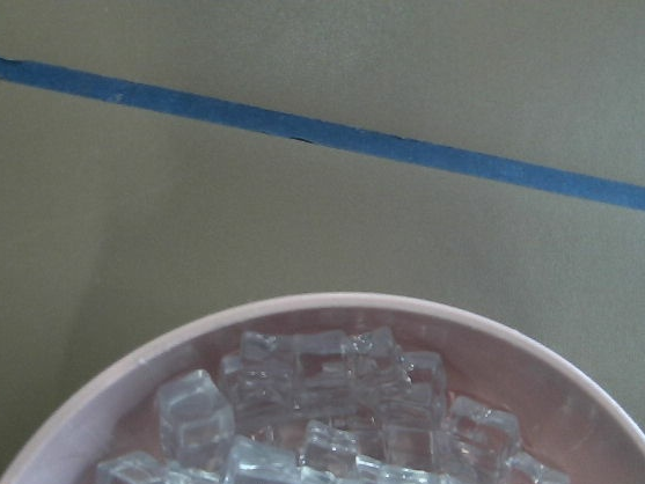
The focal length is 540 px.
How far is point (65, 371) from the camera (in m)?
0.23
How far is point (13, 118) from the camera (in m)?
0.22
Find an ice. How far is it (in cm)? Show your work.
Position in the image: (197, 422)
Edge pixels: (191, 371), (201, 468)
Span in pixels = sqrt((201 - 191)^2 + (468 - 371)^2) = 98 px
Actual span ≈ 3.3 cm
Distance = focal length * actual span / span in pixels = 540 * 3.3 / 98 = 18.2 cm
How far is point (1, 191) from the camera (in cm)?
22.1
